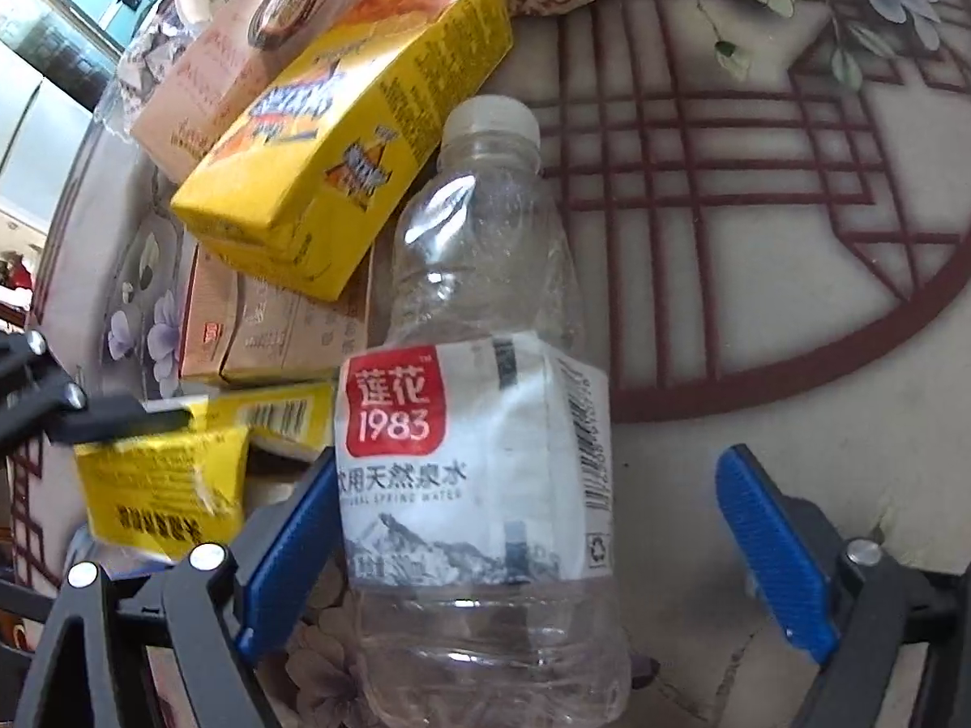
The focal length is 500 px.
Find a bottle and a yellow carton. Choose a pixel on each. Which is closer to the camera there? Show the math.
Bottle: pixel (511, 653), depth: about 7.7 cm
Yellow carton: pixel (295, 193), depth: about 11.0 cm
Comparison: 7.7 < 11.0
Closer to the camera: bottle
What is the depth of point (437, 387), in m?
0.094
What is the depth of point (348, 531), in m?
0.089
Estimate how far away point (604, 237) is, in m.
0.158
